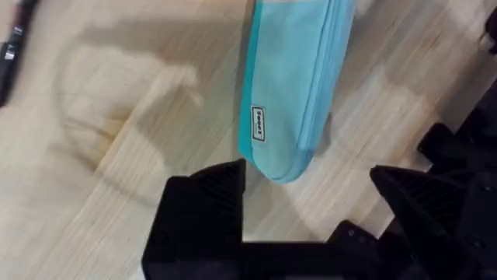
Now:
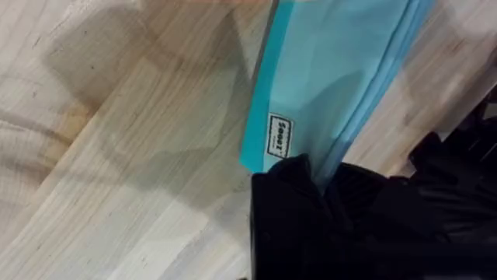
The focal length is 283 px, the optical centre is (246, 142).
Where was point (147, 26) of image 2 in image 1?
[160, 53]
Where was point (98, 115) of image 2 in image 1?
[131, 118]
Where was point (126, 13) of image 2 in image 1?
[145, 47]
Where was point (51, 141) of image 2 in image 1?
[101, 137]
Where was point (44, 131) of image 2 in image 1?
[97, 131]
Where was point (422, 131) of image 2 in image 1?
[424, 122]
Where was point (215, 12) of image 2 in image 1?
[206, 38]
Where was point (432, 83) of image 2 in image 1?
[420, 75]
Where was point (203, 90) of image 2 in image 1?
[204, 95]
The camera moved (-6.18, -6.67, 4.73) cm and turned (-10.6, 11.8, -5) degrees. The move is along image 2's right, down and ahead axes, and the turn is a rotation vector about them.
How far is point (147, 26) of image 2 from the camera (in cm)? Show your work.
Match in image 1: (160, 53)
Lens distortion: small
Corrected for the turn = (160, 53) rotated by (10.6, -11.8, 5) degrees = (92, -32)
Parallax in y = -32 - 26 = -58 px
Pixels from centre = -32 - 142 = -174 px
Depth = (focal length × move down - pixels from centre × move ahead) / parallax = (283 × (-6.67) - (-174) × 4.73) / (-58) = (-1887.61 - (-823.02)) / (-58) = -1064.59 / (-58) = 18.4 cm
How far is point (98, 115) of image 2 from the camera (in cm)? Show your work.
Match in image 1: (131, 118)
Lens distortion: small
Corrected for the turn = (131, 118) rotated by (10.6, -11.8, 5) degrees = (55, 43)
Parallax in y = 43 - 115 = -72 px
Pixels from centre = 43 - 142 = -99 px
Depth = (focal length × move down - pixels from centre × move ahead) / parallax = (283 × (-6.67) - (-99) × 4.73) / (-72) = (-1887.61 - (-468.27)) / (-72) = -1419.34 / (-72) = 19.7 cm
